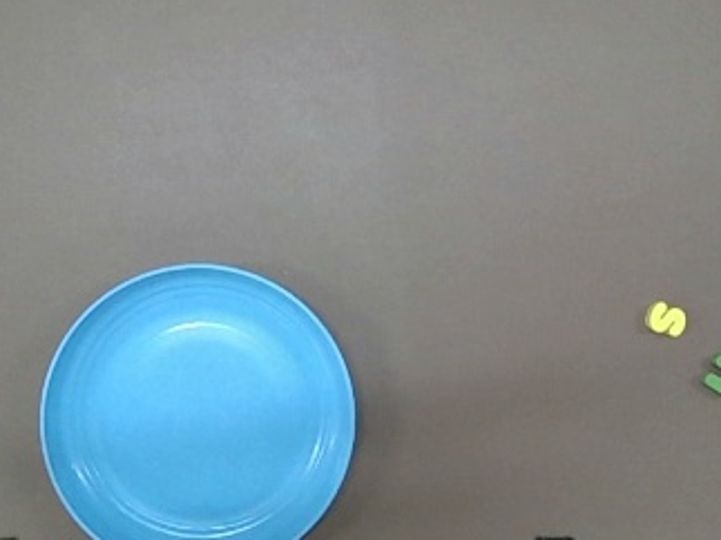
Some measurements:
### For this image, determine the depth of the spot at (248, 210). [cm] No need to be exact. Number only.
57

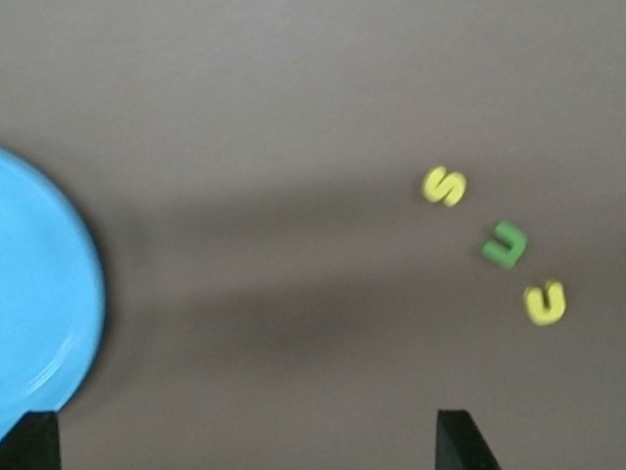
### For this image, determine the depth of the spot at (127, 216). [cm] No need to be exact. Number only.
39

